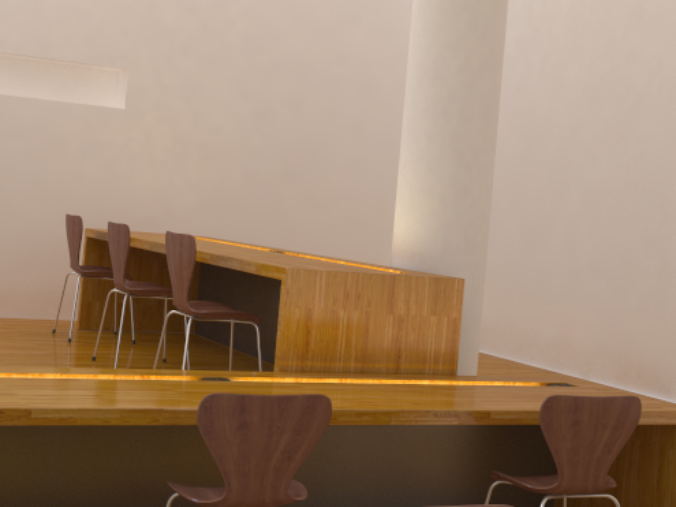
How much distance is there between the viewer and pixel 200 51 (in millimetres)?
8048

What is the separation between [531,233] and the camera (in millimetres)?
7489

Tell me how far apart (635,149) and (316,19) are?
2724 millimetres

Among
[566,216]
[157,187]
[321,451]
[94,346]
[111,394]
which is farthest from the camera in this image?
[157,187]

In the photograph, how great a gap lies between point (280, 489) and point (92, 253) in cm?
421

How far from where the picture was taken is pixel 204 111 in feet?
26.5

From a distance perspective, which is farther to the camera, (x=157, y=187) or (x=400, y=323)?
(x=157, y=187)

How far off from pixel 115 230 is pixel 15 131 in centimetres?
213

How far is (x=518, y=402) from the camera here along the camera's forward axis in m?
4.15

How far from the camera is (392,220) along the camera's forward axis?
28.6 feet

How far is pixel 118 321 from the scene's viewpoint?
24.3 feet

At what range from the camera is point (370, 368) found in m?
4.62

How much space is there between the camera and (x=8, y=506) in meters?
4.03

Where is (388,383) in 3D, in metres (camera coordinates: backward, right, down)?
(-4.47, 0.19, 0.48)

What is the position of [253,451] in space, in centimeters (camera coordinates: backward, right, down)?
(-330, -23, 53)

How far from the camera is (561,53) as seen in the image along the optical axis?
7.31 metres

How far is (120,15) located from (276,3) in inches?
42.9

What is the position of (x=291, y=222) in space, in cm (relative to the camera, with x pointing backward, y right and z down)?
(-841, -32, -22)

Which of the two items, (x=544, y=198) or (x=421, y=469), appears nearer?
(x=421, y=469)

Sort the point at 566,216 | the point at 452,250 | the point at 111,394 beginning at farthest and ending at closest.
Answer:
the point at 566,216 > the point at 452,250 > the point at 111,394

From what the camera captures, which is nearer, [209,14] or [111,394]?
[111,394]

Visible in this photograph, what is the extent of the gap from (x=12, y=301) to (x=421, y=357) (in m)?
3.77

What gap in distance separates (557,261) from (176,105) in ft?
8.88
